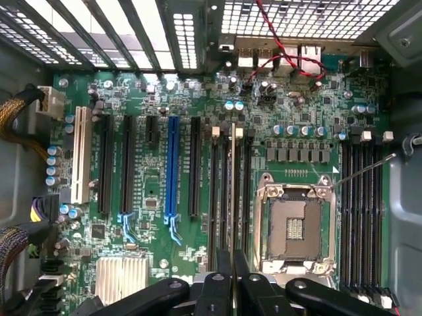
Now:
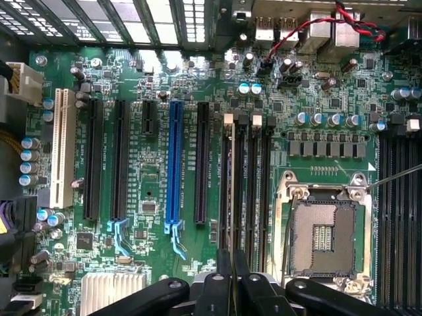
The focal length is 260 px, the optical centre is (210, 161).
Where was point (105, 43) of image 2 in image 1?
[116, 69]
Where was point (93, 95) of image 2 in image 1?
[106, 111]
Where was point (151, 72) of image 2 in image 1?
[153, 92]
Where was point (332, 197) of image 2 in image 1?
[303, 194]
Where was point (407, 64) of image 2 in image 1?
[364, 85]
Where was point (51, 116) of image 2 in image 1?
[72, 128]
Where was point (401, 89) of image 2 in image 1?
[358, 105]
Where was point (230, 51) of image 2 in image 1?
[218, 74]
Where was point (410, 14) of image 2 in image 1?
[361, 47]
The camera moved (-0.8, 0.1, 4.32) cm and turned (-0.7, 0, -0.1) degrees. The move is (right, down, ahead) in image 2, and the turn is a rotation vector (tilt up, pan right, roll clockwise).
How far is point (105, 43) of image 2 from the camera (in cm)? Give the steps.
In image 1: (116, 69)
Lens distortion: small
Corrected for the turn = (116, 69) rotated by (0.7, 0, 0.1) degrees = (116, 65)
Disparity in y = 65 - 43 = 22 px
Pixels from centre = 65 - 161 = -96 px
Depth = (focal length * move down - pixels from centre * move ahead) / disparity = (260 * 0.1 - (-96) * 4.32) / 22 = (26 - (-414.72)) / 22 = 440.72 / 22 = 20.0 cm
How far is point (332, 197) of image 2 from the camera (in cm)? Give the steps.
In image 1: (303, 194)
Lens distortion: small
Corrected for the turn = (303, 194) rotated by (0.7, 0, 0.1) degrees = (303, 191)
Disparity in x = 303 - 332 = -29 px
Pixels from centre = 303 - 210 = 93 px
Depth = (focal length * move right - pixels from centre * move ahead) / disparity = (260 * (-0.8) - 93 * 4.32) / (-29) = (-208 - 401.76) / (-29) = -609.76 / (-29) = 21.0 cm
